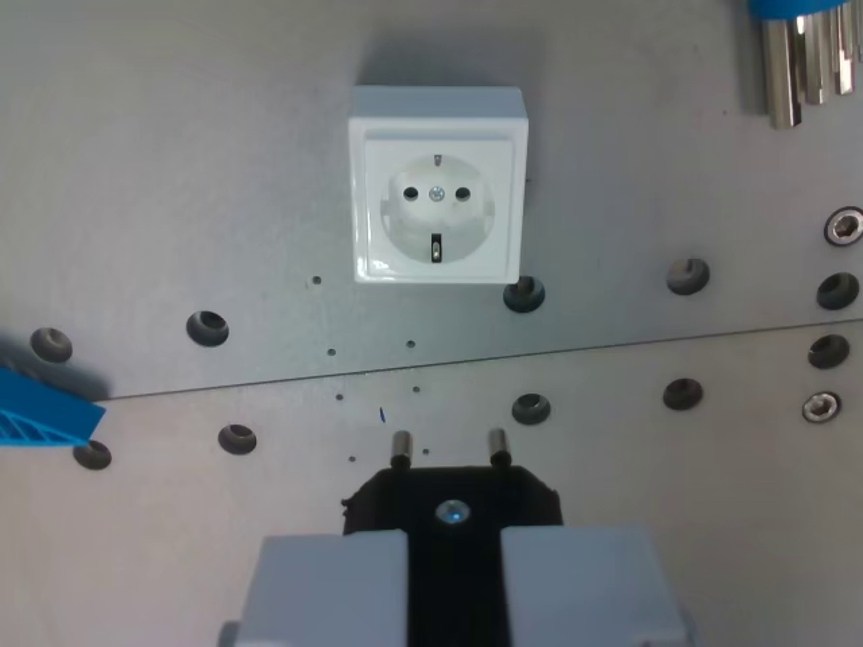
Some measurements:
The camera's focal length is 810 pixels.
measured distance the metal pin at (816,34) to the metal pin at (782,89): 2.2 cm
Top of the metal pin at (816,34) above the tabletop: 1.6 cm
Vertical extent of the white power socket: 5.3 cm
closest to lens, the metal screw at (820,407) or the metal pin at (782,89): the metal pin
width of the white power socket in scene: 5.9 cm
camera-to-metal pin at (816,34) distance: 28.8 cm
